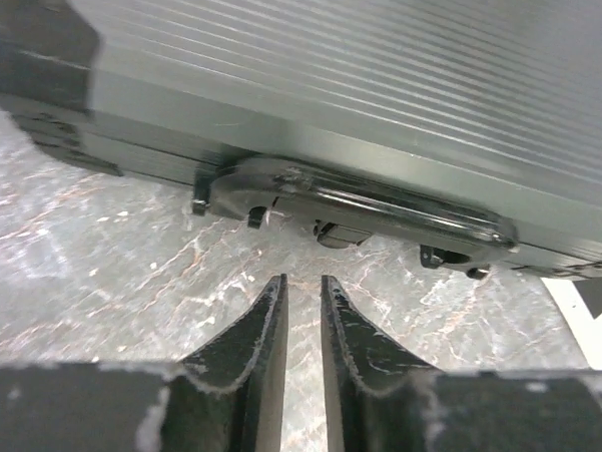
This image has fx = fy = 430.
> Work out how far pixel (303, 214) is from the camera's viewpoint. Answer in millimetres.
Maybe 176 mm.
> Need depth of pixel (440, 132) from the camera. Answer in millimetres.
The camera is 175 mm from pixel (440, 132).
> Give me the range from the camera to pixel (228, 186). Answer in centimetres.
Roughly 16.8 cm.
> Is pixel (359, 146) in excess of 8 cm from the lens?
Yes.
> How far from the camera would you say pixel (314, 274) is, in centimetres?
About 25.2 cm from the camera.
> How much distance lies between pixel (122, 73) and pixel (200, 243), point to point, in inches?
About 4.4 in apart.
